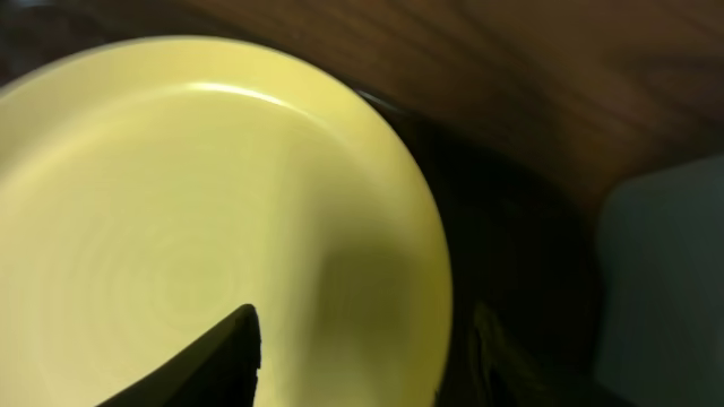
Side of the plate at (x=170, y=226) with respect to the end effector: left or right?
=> It's left for the plate at (x=170, y=226).
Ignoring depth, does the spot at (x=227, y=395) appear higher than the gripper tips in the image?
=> No.
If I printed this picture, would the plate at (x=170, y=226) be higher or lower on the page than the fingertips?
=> The plate at (x=170, y=226) is higher in the picture.
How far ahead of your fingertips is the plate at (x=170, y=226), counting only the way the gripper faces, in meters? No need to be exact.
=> About 0.05 m along the axis.
